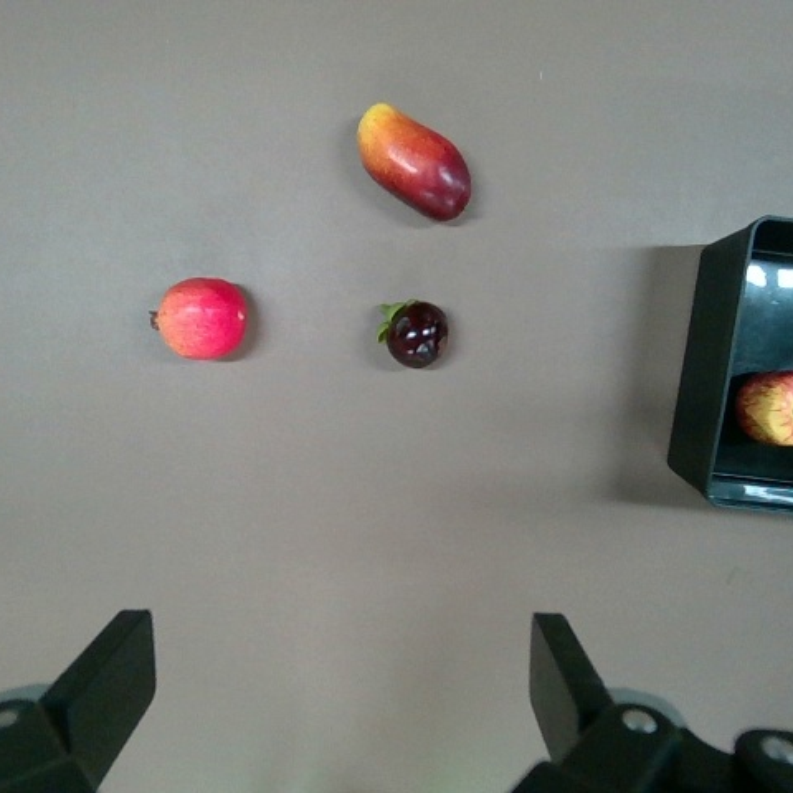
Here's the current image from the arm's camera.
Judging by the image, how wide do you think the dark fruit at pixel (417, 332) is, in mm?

55 mm

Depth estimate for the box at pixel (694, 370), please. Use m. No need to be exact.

Approximately 0.60 m.

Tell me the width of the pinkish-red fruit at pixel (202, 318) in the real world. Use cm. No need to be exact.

I'd put it at 9 cm.

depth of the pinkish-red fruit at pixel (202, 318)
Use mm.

The pinkish-red fruit at pixel (202, 318) sits about 563 mm away.

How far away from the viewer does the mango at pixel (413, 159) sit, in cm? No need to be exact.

Maybe 55 cm.

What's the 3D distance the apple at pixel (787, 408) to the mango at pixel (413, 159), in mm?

It's about 396 mm.

